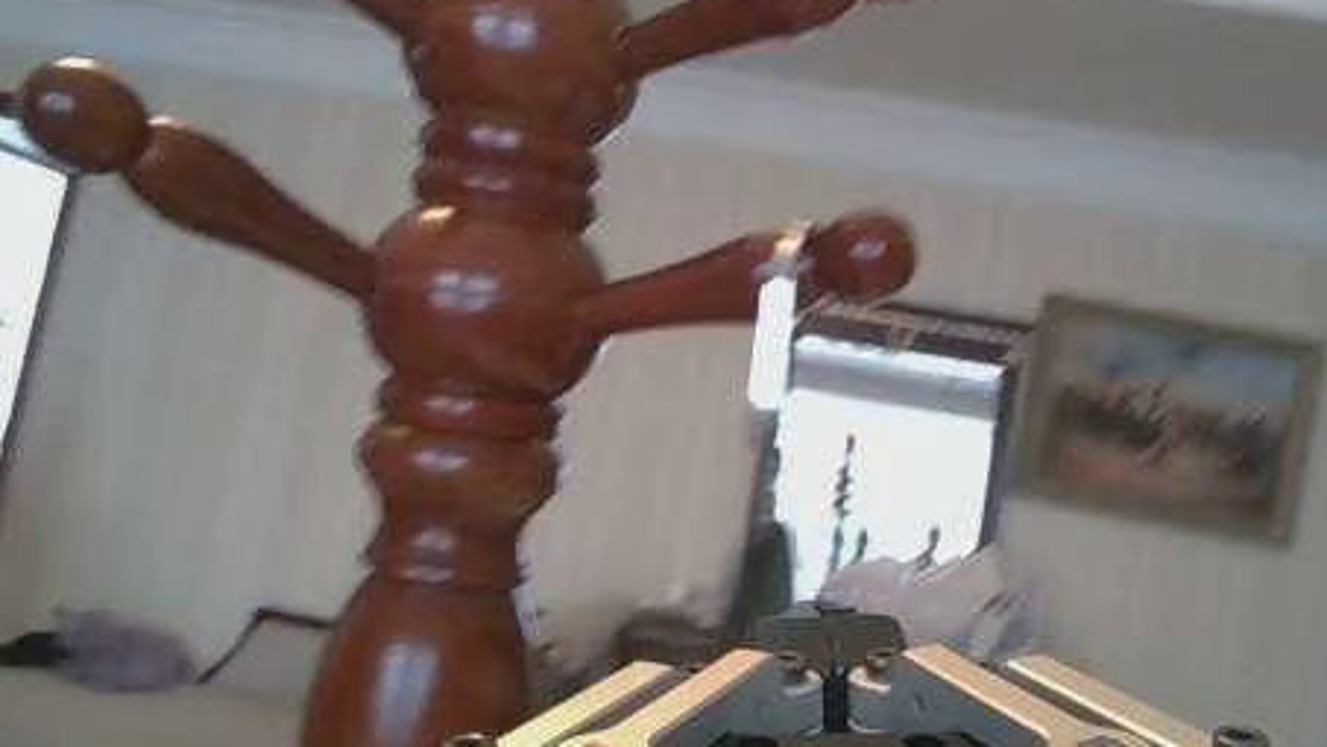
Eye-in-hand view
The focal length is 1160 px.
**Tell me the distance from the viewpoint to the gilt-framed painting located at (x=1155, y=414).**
3.36 m

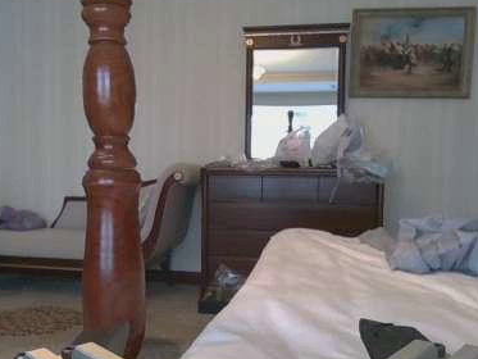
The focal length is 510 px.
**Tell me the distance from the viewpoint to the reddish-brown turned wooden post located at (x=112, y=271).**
0.76 m

